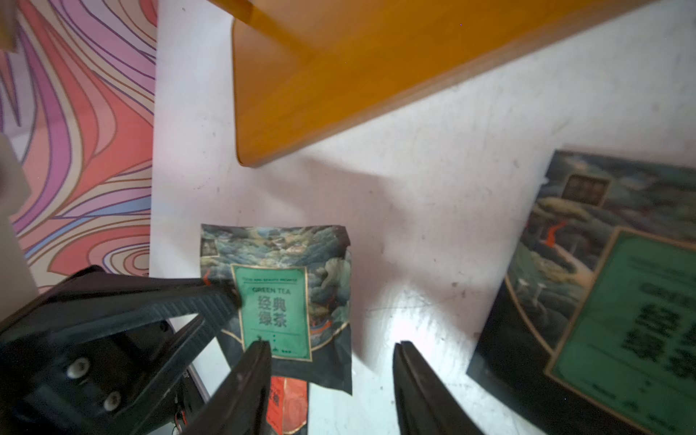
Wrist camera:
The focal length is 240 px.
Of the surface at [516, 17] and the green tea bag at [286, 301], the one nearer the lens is the surface at [516, 17].
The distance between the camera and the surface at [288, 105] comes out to 174 millimeters.
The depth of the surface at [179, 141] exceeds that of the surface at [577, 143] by 288 millimeters.
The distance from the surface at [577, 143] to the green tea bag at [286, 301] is 129 millimeters.
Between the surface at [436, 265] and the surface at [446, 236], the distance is 14 millimeters.
